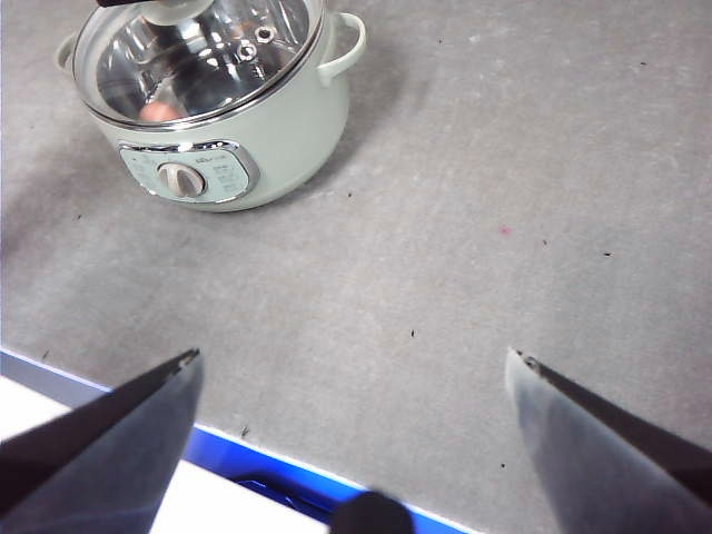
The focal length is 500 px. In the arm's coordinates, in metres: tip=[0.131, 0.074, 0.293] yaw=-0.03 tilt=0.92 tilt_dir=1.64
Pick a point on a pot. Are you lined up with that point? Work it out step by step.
Pot: at (230, 149)
Where the gripper would land, going straight down: (410, 493)
Gap right in the image: about -0.135 m
Gap up in the image: about 0.251 m
Image right, in the arm's axes = (cos(yaw), sin(yaw)) = (cos(-0.03), sin(-0.03)) = (1.000, -0.030)
Image up, in the arm's axes = (-sin(yaw), cos(yaw)) = (0.030, 1.000)
Move = gap right * image right + gap up * image up = -0.135 * (1.000, -0.030) + 0.251 * (0.030, 1.000) = (-0.127, 0.255) m
New position = tip + move = (0.131, 0.074) + (-0.127, 0.255) = (0.004, 0.329) m
Distance to move = sqrt((-0.127)^2 + 0.255^2) = 0.285 m
Lined up (within 0.02 m)? 0.285 >= 0.02, so no
